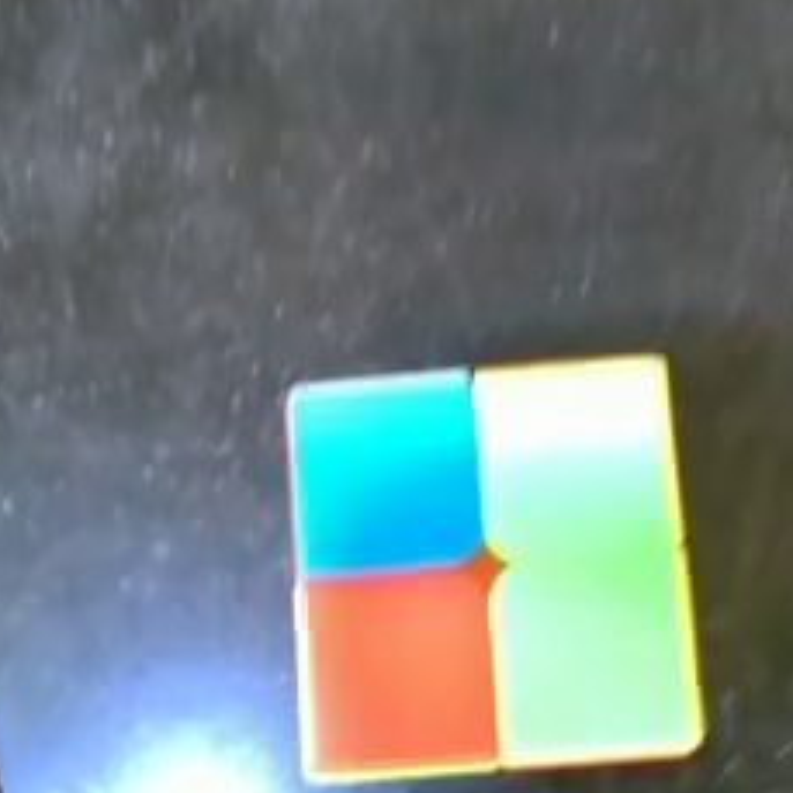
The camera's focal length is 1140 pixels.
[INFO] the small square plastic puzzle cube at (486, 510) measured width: 4.9 cm
